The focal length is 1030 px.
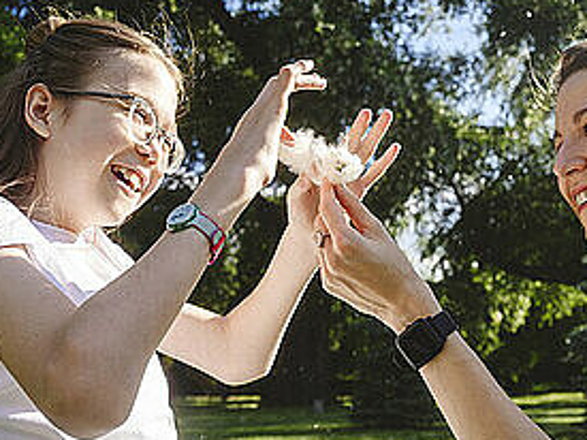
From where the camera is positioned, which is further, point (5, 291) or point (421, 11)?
point (421, 11)

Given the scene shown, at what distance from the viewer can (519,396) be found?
53.0ft

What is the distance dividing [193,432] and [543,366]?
6287 mm

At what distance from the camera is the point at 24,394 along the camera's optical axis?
1584mm

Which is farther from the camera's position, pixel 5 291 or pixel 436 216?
pixel 436 216

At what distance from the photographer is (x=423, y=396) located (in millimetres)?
12301

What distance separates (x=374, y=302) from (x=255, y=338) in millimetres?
467

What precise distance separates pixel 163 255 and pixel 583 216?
990mm

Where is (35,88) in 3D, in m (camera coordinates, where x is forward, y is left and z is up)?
(1.98, 0.50, 0.25)

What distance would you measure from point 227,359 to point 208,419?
12570 mm

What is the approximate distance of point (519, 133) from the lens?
44.5 ft

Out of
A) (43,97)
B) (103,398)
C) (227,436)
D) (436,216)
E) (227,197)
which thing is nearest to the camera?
(103,398)

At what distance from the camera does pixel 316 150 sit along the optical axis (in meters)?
2.19

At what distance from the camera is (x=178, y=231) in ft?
5.17

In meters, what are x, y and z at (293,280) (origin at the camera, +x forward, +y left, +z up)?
(2.32, 0.00, -0.14)

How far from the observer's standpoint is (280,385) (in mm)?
16844

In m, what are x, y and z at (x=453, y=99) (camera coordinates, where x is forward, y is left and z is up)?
(12.86, -2.02, 1.52)

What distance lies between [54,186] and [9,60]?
10.9m

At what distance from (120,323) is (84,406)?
0.12 meters

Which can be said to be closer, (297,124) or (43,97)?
(43,97)

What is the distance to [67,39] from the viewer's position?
2.06m

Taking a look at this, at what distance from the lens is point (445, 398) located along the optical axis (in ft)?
5.59

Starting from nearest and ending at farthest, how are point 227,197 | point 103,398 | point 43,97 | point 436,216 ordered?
1. point 103,398
2. point 227,197
3. point 43,97
4. point 436,216
